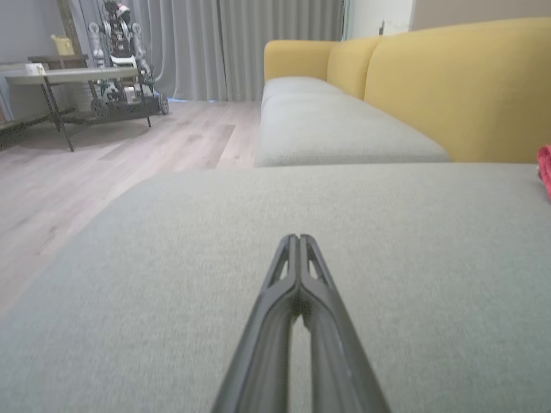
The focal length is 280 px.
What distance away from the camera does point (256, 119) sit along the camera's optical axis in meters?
2.725

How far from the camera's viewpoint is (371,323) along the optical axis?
0.233 metres

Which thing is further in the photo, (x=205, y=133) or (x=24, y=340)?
(x=205, y=133)

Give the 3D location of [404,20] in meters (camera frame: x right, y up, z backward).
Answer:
(0.833, 1.201, -1.763)

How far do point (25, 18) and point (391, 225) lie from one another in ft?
11.573

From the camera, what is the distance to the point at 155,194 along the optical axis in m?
0.468

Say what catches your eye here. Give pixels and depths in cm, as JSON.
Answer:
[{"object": "dark-legged table", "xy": [73, 74], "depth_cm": 177.5}]

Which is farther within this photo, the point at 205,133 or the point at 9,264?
the point at 205,133

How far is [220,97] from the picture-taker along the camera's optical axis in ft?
12.362

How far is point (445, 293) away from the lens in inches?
9.91

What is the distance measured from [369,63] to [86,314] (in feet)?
5.767

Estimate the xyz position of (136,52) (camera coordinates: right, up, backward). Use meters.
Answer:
(-1.249, 1.389, -2.630)

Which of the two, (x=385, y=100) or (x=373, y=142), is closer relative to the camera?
(x=373, y=142)

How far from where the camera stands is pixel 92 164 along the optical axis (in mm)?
1676

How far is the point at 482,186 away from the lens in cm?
42.7

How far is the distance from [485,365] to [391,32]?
2.314m

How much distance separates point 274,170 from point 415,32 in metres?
1.129

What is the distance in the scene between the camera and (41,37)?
2.625m
